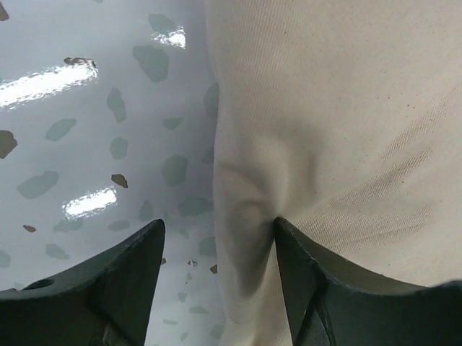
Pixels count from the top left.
Question: Which way to the cloth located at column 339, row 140 from the tool tip, left or right?
Answer: right

Question: How far must the jaws travel forward to reach the level of the cloth? (in cm) Number only.
Answer: 3.8

